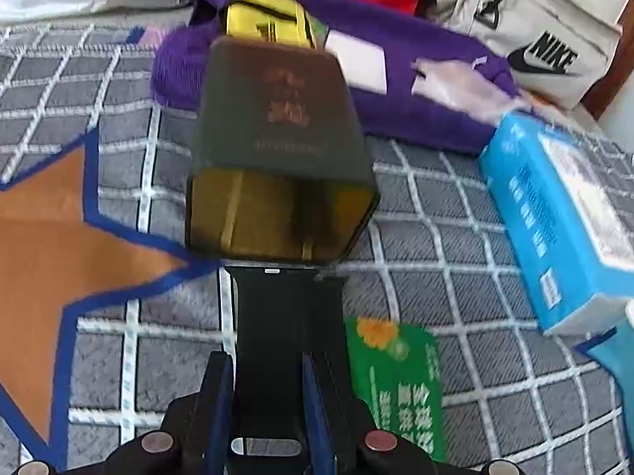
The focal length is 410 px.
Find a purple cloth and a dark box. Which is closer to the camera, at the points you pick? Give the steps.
Purple cloth: pixel (403, 116), depth ≈ 26.4 cm
Dark box: pixel (281, 185), depth ≈ 15.8 cm
Depths: 15.8 < 26.4
Closer to the camera: dark box
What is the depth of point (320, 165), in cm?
16.0
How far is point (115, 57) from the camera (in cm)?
28.1
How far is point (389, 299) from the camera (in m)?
0.21
